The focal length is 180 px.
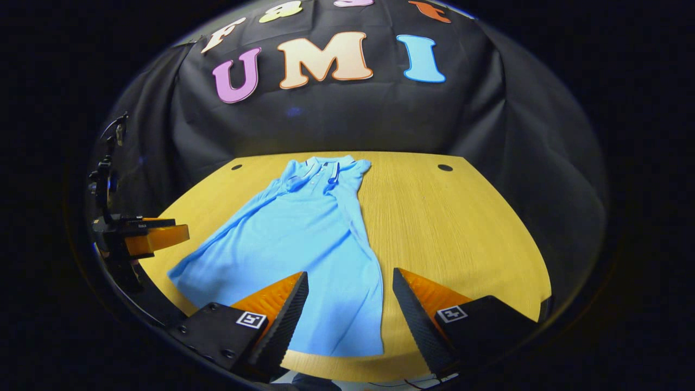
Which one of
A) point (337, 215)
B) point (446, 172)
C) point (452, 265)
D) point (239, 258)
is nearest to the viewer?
point (452, 265)

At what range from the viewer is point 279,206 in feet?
1.189

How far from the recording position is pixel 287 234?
0.958ft

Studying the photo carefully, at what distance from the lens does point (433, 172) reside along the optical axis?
480 millimetres

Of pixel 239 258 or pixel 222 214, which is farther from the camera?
pixel 222 214

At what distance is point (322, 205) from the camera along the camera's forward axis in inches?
14.21

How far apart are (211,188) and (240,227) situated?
13.18 inches

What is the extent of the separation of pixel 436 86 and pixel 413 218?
611 mm

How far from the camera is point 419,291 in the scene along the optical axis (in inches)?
3.84

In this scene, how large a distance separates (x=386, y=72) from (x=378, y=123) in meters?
0.247

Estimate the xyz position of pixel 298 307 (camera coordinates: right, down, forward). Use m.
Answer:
(-0.036, 0.089, 0.100)

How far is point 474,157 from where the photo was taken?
646 mm

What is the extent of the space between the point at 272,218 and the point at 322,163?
0.281 m

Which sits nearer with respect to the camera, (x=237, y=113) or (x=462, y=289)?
(x=462, y=289)

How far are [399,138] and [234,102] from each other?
73.0cm

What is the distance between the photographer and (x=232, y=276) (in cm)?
20.7

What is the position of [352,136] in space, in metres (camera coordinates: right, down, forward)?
(0.017, -0.284, 0.648)

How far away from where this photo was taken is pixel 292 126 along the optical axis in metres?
0.635

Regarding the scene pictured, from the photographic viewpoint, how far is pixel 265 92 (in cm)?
52.8

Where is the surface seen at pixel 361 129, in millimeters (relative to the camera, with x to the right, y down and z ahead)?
(52, -311, 626)

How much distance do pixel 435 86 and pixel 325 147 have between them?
0.548m

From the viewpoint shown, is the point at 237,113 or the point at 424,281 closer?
the point at 424,281

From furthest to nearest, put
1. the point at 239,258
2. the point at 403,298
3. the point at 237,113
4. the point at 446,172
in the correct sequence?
the point at 237,113 > the point at 446,172 > the point at 239,258 > the point at 403,298
